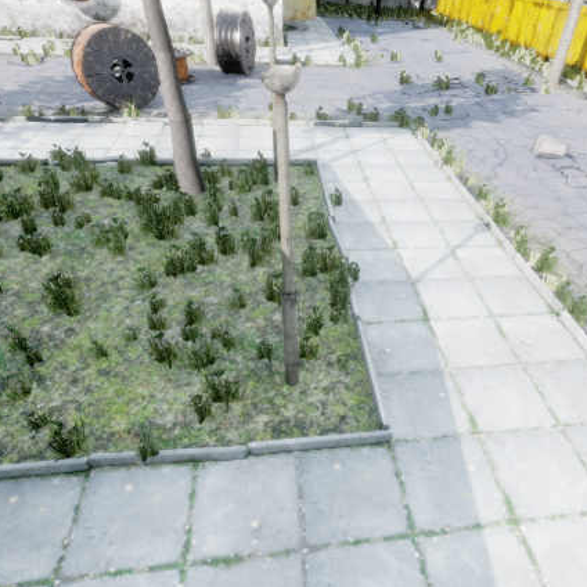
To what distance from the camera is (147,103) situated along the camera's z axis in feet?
47.4

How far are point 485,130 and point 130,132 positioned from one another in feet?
33.4

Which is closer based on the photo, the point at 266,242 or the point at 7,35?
the point at 266,242

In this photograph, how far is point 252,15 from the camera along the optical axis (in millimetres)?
22921

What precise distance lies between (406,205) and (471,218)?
136 cm

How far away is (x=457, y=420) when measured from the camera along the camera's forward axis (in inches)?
187

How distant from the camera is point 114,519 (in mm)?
4085

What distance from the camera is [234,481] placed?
4318 mm

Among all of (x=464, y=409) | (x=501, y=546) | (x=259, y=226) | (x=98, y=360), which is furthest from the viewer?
(x=259, y=226)

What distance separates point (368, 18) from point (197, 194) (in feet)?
106

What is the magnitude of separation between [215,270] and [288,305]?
3045mm

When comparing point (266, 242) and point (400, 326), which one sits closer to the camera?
point (400, 326)

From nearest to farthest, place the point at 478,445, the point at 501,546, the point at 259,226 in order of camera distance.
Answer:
the point at 501,546, the point at 478,445, the point at 259,226

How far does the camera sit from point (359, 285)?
692cm

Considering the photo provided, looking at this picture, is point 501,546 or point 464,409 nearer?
point 501,546

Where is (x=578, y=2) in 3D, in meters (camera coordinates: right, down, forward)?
(11.07, -11.25, 16.74)

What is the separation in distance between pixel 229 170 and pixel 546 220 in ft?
22.5

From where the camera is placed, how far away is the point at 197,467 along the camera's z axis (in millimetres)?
4468

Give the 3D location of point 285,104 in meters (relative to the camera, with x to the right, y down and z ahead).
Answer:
(-0.03, -1.42, 3.51)

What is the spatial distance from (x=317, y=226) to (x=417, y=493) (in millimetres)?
5057

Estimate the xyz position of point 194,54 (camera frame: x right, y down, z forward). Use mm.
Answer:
(-3973, -9964, 20224)

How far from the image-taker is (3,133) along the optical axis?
1253cm

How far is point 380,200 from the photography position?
944 cm
